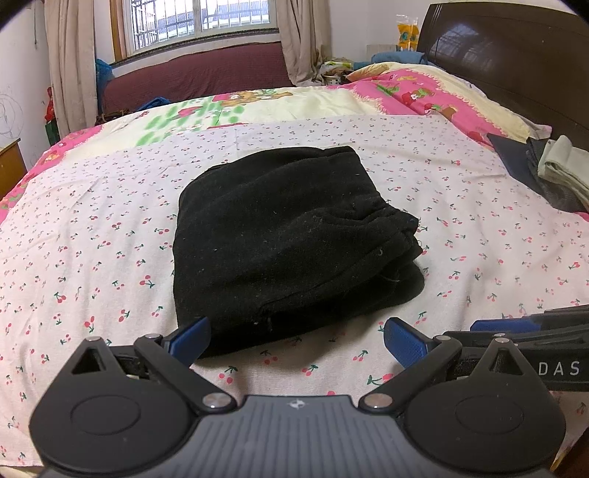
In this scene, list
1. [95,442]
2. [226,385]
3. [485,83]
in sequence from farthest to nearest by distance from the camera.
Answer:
[485,83] → [226,385] → [95,442]

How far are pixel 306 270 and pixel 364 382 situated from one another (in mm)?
90

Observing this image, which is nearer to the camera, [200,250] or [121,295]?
[200,250]

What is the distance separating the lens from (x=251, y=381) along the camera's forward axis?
0.581 ft

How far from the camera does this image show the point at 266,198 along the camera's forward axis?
0.235 metres

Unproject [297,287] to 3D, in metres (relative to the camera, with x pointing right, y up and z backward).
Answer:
(0.001, -0.020, -0.166)

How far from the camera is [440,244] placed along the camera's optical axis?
272mm

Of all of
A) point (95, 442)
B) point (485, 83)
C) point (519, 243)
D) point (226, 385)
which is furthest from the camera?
point (485, 83)

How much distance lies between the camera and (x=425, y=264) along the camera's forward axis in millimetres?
251

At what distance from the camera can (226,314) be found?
155 mm

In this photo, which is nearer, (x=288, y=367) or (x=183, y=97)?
(x=288, y=367)

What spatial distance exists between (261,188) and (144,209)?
0.687ft

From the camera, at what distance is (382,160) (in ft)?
1.530

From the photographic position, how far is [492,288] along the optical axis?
22.7 centimetres

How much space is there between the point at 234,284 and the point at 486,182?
0.456 metres

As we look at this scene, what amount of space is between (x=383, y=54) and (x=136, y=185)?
135.6 cm

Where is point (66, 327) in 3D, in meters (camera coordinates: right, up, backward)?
(-0.226, -0.072, -0.193)

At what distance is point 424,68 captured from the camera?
0.821 meters

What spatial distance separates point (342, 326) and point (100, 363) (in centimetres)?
17.6

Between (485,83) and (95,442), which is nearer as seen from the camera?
(95,442)

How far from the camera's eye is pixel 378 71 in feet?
3.476

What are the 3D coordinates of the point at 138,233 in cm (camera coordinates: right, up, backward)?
(-19.4, 2.5, -29.8)

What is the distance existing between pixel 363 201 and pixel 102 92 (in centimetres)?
250.8
